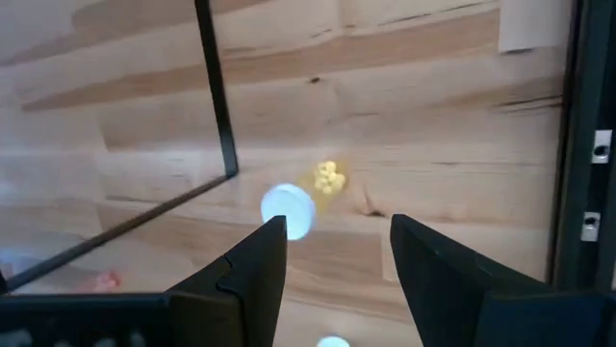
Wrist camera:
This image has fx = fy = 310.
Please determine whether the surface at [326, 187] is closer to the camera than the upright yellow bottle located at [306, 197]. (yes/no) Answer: No.
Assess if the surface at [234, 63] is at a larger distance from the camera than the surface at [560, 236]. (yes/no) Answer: Yes.
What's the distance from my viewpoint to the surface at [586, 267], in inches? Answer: 5.6 inches.
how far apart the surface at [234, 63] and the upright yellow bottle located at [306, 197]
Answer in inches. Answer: 4.5 inches.
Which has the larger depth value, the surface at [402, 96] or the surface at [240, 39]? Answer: The surface at [240, 39].
